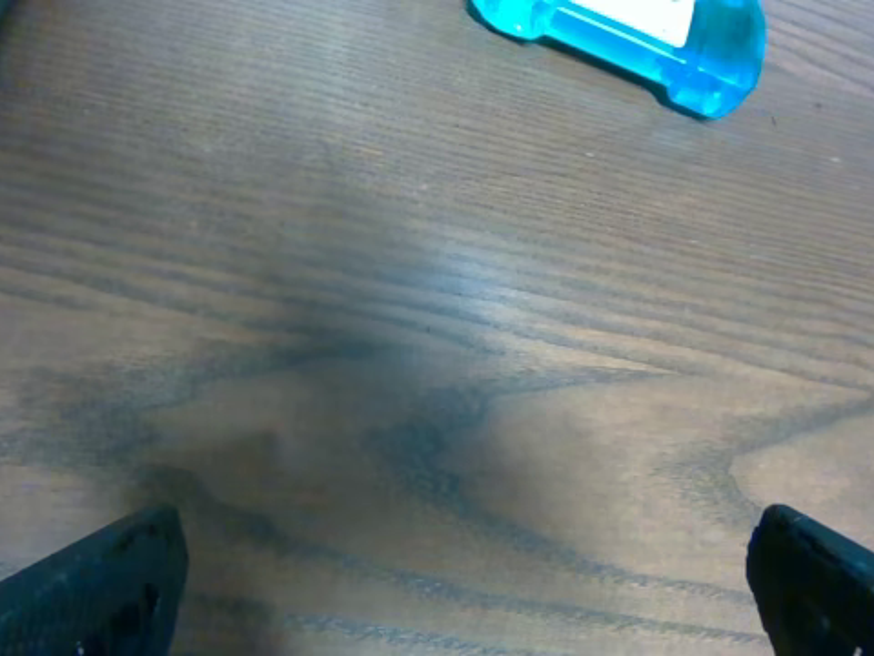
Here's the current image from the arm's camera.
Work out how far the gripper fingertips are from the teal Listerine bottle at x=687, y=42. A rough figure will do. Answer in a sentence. The distance from the fingertips to the teal Listerine bottle at x=687, y=42 is 9in.
